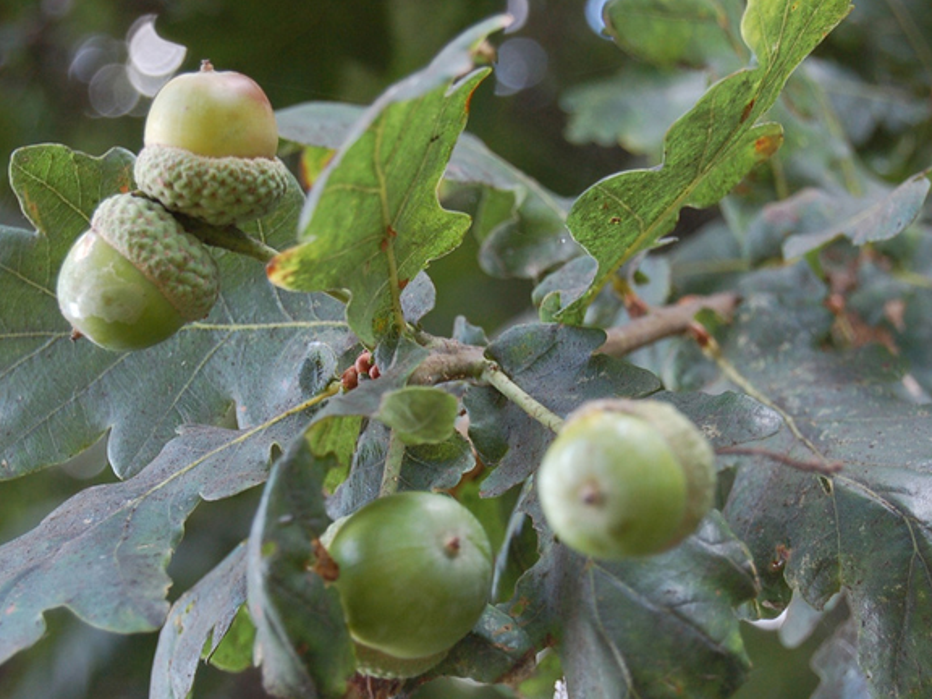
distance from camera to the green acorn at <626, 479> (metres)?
around 0.126 meters
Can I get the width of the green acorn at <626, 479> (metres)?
around 0.018 meters
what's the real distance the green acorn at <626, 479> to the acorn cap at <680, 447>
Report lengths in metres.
around 0.008 meters
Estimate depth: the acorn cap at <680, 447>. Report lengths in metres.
around 0.130 meters
